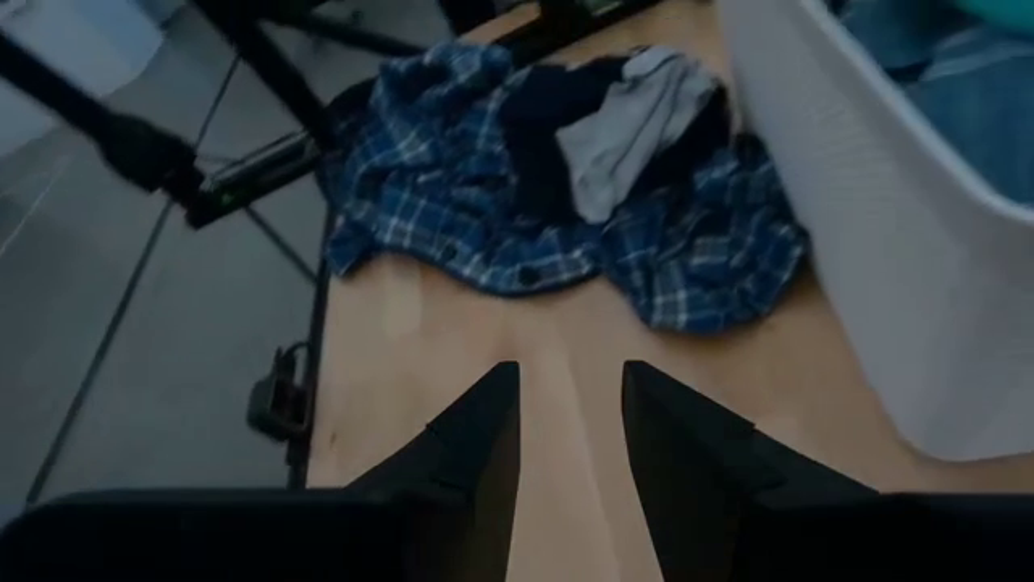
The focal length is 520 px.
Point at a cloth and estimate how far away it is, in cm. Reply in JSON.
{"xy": [616, 139], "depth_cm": 42.0}
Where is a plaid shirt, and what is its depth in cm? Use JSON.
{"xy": [698, 244], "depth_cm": 40.8}
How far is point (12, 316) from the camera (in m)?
2.732
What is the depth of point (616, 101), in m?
0.429
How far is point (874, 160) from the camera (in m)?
0.193
